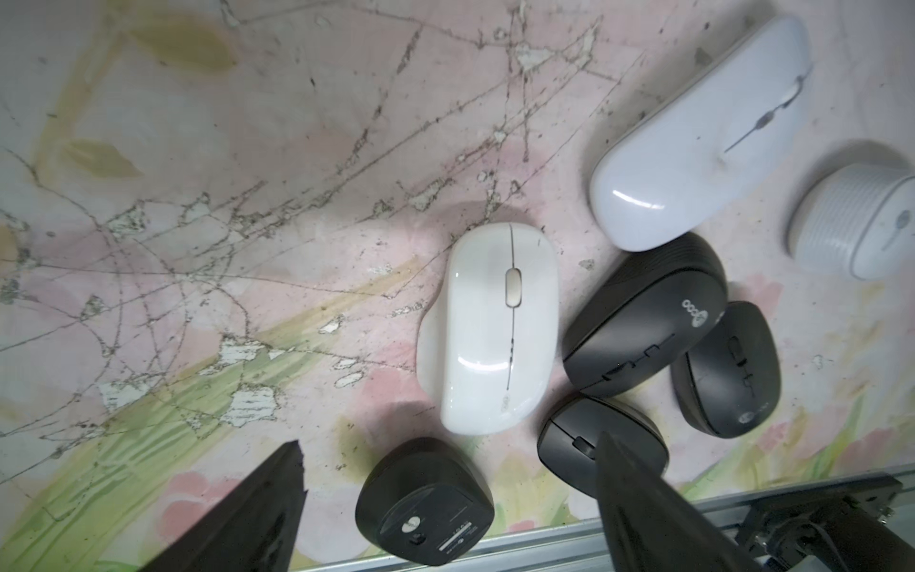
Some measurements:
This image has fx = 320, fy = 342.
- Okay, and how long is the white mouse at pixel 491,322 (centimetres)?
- 9.9 centimeters
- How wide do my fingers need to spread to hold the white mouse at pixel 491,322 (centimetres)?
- 6.6 centimeters
